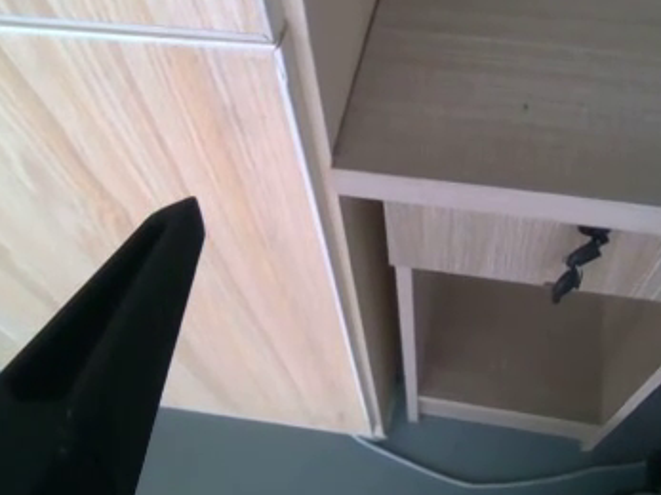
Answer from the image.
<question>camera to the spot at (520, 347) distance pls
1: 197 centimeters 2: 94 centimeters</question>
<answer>2</answer>
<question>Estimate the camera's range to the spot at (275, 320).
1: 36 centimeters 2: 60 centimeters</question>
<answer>2</answer>
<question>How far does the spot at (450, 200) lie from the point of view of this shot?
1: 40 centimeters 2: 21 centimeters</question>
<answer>1</answer>
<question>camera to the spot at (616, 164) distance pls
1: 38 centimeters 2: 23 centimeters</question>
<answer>1</answer>
